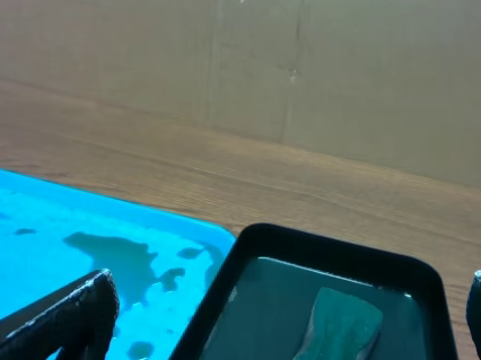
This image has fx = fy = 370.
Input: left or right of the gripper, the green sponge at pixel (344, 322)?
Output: right
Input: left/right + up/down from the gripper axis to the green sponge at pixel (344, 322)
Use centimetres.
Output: right 4 centimetres / down 16 centimetres
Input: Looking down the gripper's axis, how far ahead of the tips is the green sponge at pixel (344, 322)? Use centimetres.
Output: 13 centimetres
